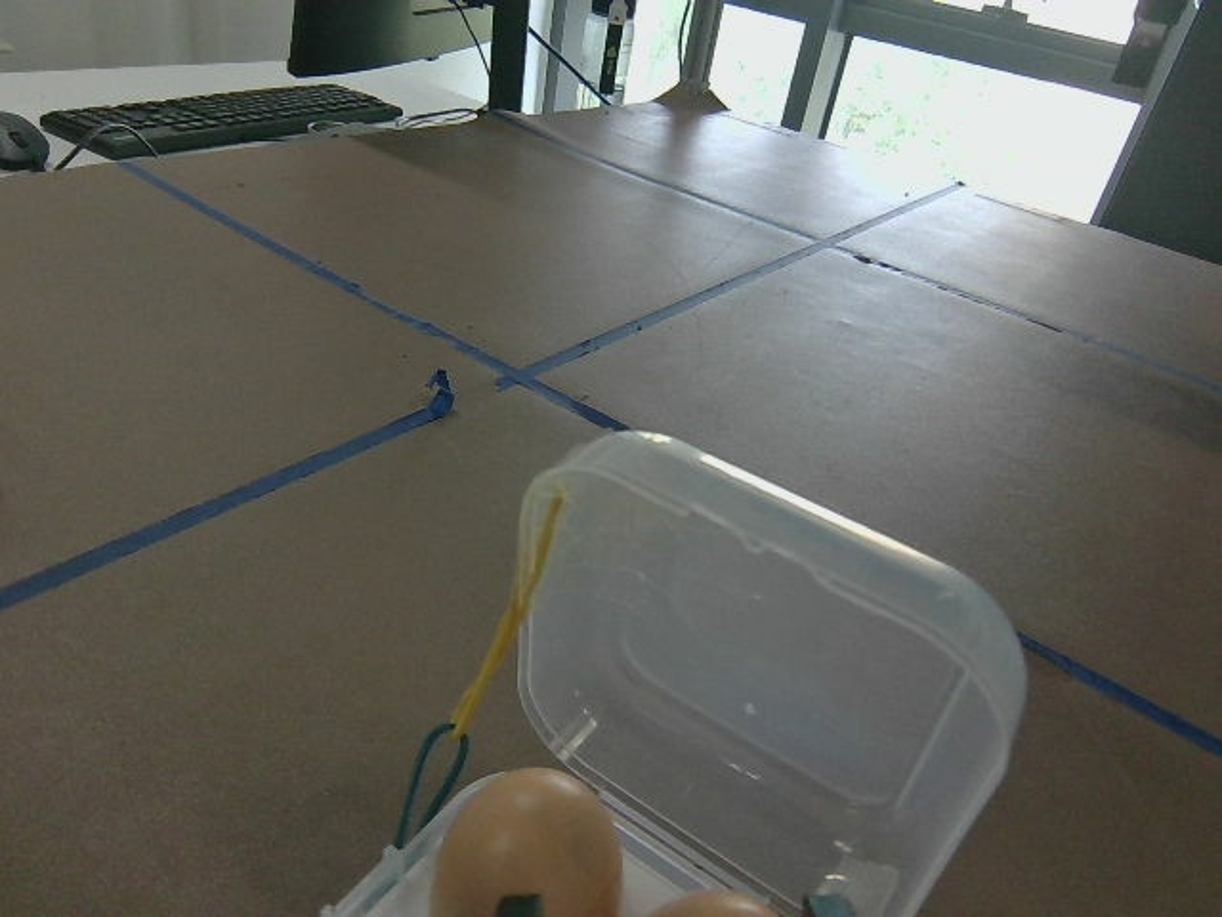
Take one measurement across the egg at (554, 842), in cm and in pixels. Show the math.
True size ≈ 3.9 cm
Opposite edges: (442, 842), (617, 842)
Apparent size = 617 - 442 = 175 px
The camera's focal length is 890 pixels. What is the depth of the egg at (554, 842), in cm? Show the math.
Depth = focal length · true size / apparent size = 890 · 3.9 / 175 = 19.8 cm
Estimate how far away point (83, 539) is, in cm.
32.7
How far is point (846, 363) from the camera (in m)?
0.571
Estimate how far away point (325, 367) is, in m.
0.460
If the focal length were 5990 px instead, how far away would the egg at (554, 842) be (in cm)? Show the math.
Depth = focal length · true size / apparent size = 5990 · 3.9 / 175 = 133.5 cm
